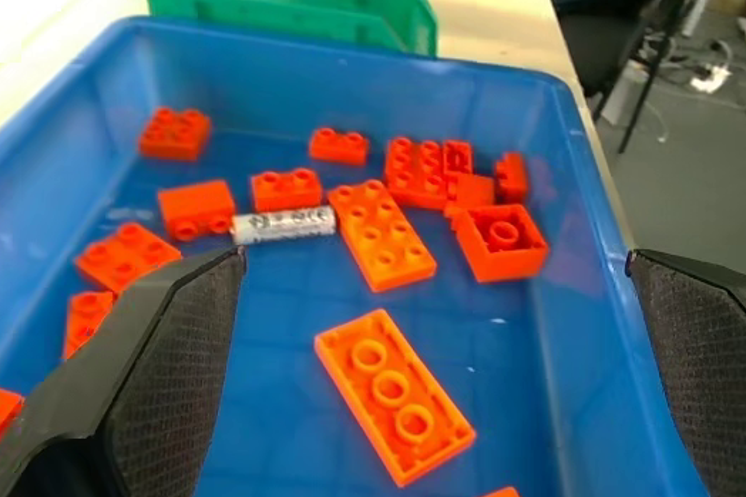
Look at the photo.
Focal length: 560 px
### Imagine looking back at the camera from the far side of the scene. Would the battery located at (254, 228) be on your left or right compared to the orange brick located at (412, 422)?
right

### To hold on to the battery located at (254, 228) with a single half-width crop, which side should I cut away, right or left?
right

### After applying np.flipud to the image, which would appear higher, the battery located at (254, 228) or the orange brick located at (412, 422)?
the orange brick

